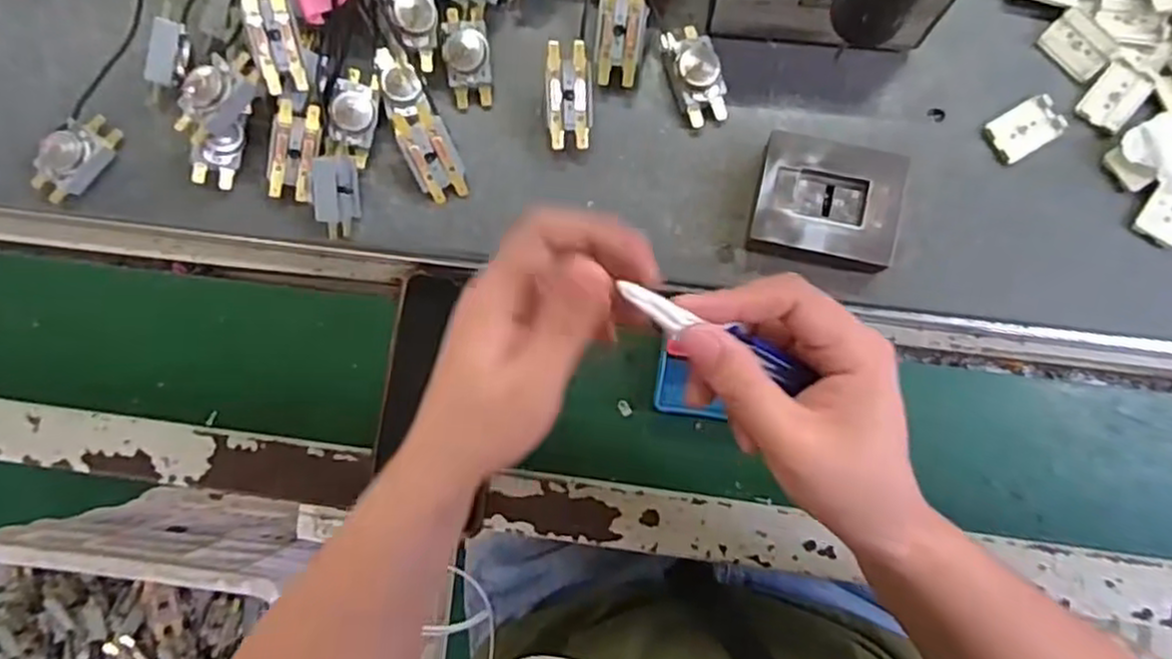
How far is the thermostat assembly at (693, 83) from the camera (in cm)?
44.4
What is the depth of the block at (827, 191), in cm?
43.3
